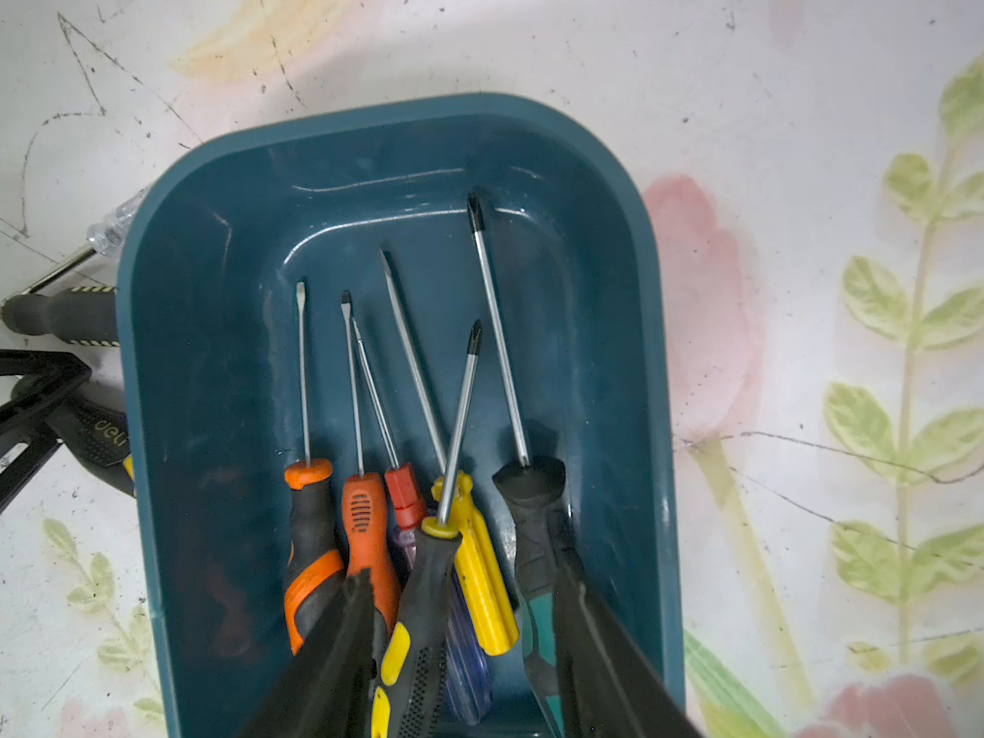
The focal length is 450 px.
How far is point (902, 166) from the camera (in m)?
0.166
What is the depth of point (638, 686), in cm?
6.0
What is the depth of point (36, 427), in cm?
20.7
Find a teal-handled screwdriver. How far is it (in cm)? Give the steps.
Pixel: (530, 479)
Endpoints: (494, 474), (563, 463)
Apparent size = sqrt((563 - 494)^2 + (474 - 463)^2) = 70 px
True size ≈ 2.7 cm
Depth = focal length * true size / apparent size = 450 * 2.7 / 70 = 17.4 cm
